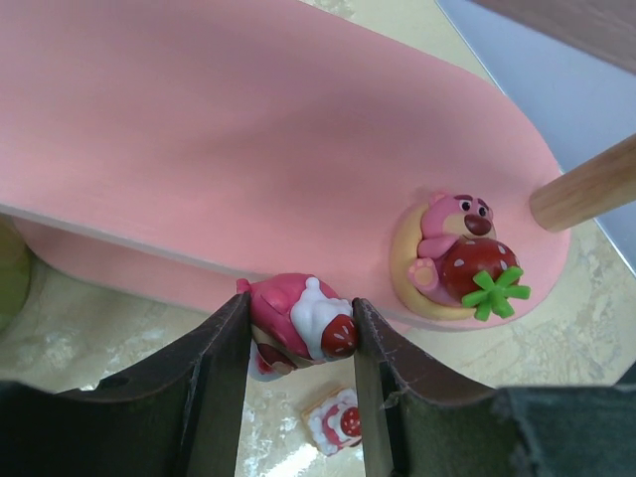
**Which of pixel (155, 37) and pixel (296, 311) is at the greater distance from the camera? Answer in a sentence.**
Pixel (155, 37) is more distant.

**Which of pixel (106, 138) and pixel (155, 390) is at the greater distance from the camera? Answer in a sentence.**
Pixel (106, 138) is more distant.

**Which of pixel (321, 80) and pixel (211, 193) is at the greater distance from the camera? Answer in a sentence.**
Pixel (321, 80) is more distant.

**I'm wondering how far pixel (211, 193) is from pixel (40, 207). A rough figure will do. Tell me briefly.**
7 cm or so.

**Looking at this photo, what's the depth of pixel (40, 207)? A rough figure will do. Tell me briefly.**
Around 16 cm.

